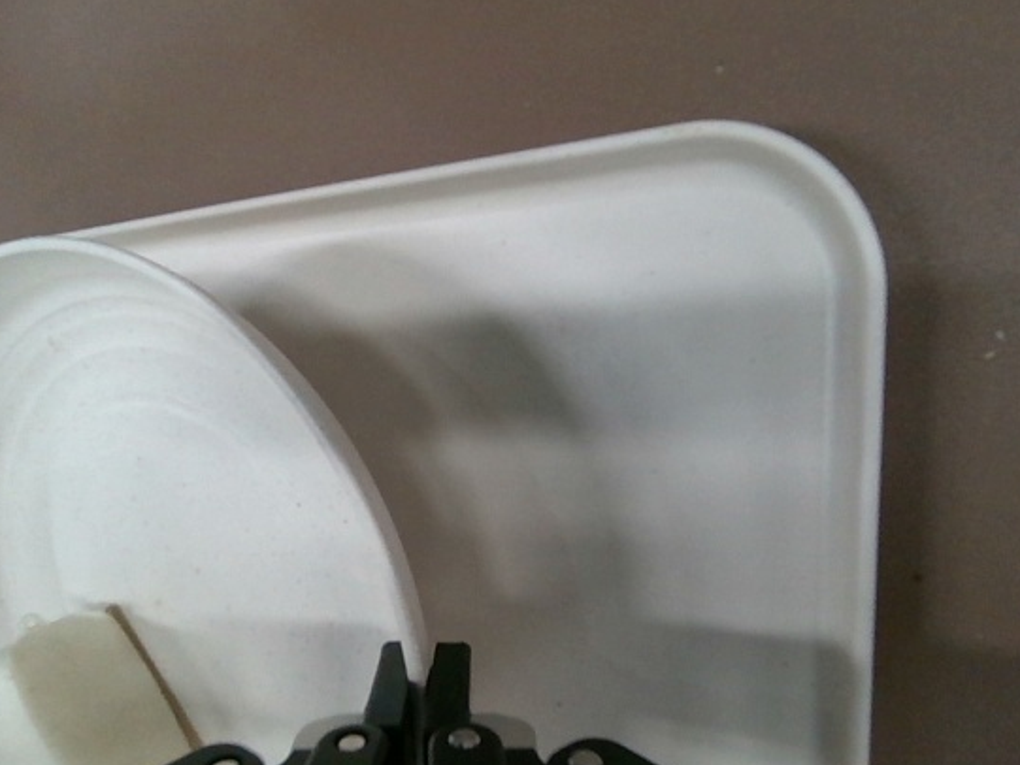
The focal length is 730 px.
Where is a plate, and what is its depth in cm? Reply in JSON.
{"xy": [95, 441], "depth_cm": 20.3}
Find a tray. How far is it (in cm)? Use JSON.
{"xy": [592, 357], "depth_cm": 16.8}
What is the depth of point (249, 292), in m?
0.224
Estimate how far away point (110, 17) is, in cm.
25.2
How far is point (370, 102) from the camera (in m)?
0.198
